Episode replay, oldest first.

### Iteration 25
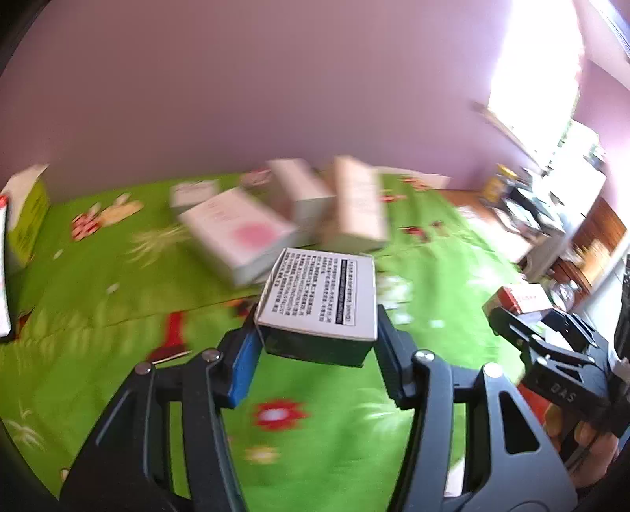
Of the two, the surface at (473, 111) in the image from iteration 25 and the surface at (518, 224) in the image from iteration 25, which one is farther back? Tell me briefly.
Probably the surface at (518, 224) in the image from iteration 25.


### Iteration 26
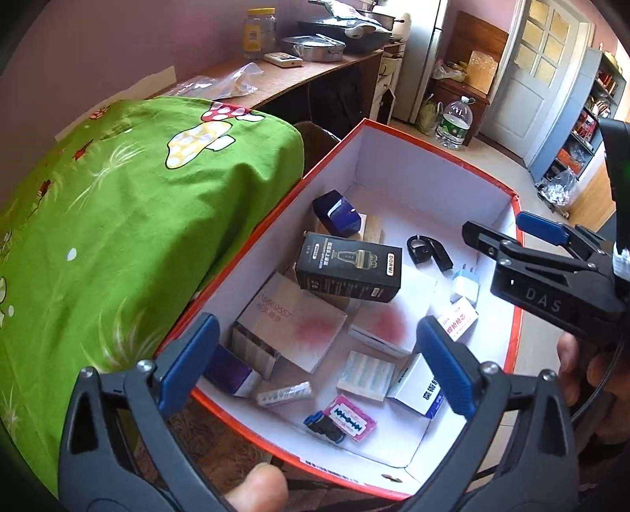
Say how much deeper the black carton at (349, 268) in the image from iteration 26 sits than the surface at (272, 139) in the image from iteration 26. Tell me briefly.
Approximately 2.9 cm.

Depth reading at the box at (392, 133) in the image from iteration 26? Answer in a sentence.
I'd estimate 27.4 cm.

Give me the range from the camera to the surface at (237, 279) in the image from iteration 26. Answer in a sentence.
Its depth is about 18.6 cm.

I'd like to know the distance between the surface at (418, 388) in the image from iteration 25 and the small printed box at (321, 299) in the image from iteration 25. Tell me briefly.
About 5.4 cm, straight-line.

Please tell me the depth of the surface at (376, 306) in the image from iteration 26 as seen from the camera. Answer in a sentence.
Its depth is about 22.8 cm.

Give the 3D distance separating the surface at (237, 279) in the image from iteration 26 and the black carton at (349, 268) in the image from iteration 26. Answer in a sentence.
My estimate is 9.1 cm.

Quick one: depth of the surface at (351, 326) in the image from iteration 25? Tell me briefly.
Depth: 9.2 cm.

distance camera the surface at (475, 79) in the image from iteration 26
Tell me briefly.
Approximately 133.0 cm.

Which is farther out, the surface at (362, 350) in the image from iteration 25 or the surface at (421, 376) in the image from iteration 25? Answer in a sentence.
The farther one is the surface at (362, 350) in the image from iteration 25.

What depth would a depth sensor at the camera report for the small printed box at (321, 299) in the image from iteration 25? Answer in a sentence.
The small printed box at (321, 299) in the image from iteration 25 sits about 10.2 cm away.

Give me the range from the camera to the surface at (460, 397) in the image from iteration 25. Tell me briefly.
6.1 cm from the camera.

